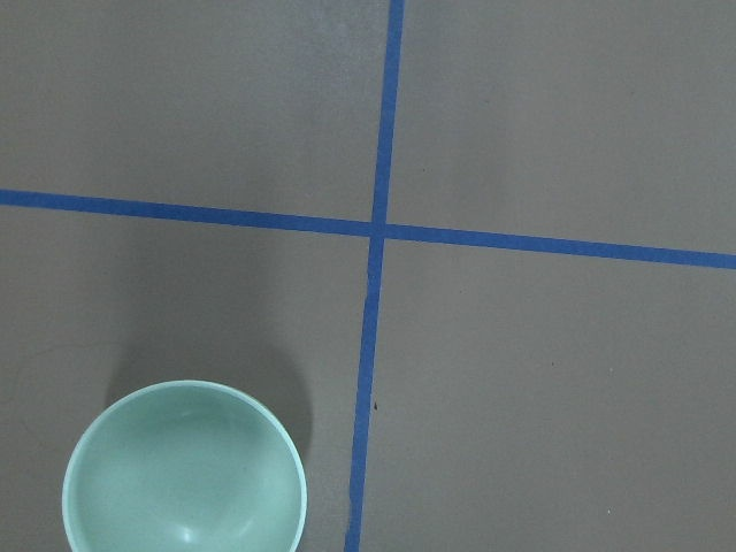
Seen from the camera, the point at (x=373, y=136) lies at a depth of 36.5 cm.
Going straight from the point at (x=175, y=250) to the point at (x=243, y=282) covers 5.0 cm.
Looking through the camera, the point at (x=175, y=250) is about 35.8 cm away.
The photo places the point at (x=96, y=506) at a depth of 31.3 cm.
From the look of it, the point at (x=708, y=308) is 37.9 cm from the camera.
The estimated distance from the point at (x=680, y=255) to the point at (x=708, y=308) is 4.3 cm.
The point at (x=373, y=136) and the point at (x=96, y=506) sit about 29.0 cm from each other.
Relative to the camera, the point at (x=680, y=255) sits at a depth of 37.9 cm.
